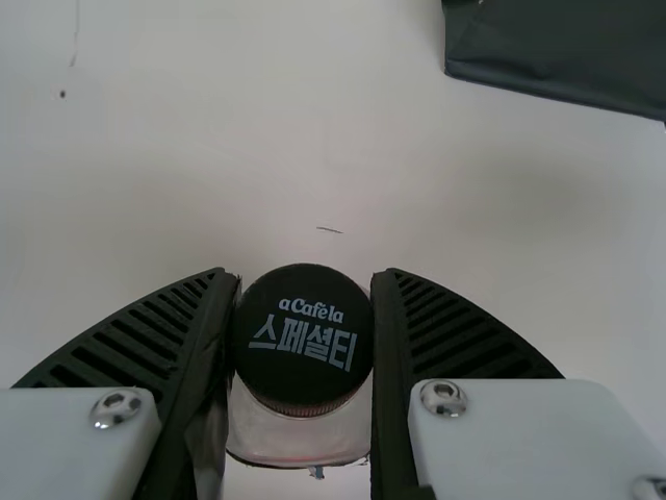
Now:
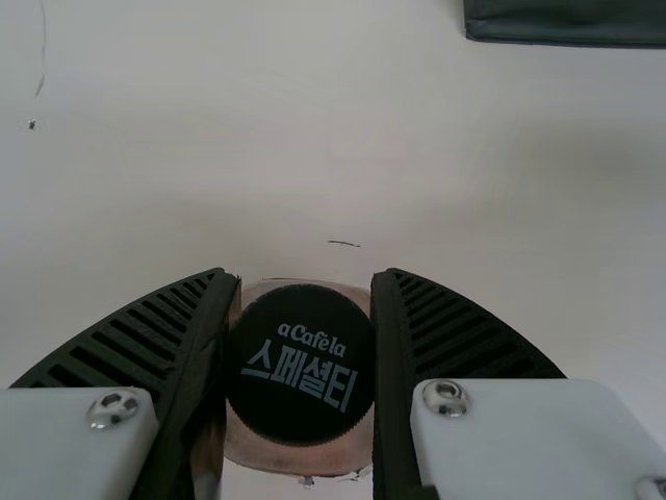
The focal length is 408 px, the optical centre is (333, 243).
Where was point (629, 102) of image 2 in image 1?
[565, 146]
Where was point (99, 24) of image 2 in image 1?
[129, 12]
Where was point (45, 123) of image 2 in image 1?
[72, 93]
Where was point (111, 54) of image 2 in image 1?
[140, 41]
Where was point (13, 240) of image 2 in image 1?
[41, 195]
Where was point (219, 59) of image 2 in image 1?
[236, 61]
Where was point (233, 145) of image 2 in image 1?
[244, 137]
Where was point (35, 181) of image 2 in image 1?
[64, 146]
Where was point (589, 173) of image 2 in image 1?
[529, 199]
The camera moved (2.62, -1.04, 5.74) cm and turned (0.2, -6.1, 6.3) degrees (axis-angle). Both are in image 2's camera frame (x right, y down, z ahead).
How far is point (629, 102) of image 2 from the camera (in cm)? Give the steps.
In image 1: (565, 146)
Lens distortion: small
With the camera's turn undone = (565, 146) rotated by (-0.2, 6.1, -6.3) degrees = (613, 112)
Shift in x = 613 − 629 = -16 px
Pixels from centre = 613 − 333 = 280 px
Depth = (focal length × move right − pixels from centre × move ahead) / shift = (408 × 2.62 − 280 × 5.74) / (-16) = (1068.96 − 1607.2) / (-16) = -538.24 / (-16) = 33.6 cm
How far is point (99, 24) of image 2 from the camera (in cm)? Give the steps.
In image 1: (129, 12)
Lens distortion: small
With the camera's turn undone = (129, 12) rotated by (-0.2, 6.1, -6.3) degrees = (159, 45)
Shift in x = 159 − 99 = 60 px
Pixels from centre = 159 − 333 = -174 px
Depth = (focal length × move right − pixels from centre × move ahead) / shift = (408 × 2.62 − (-174) × 5.74) / 60 = (1068.96 − (-998.76)) / 60 = 2067.72 / 60 = 34.5 cm
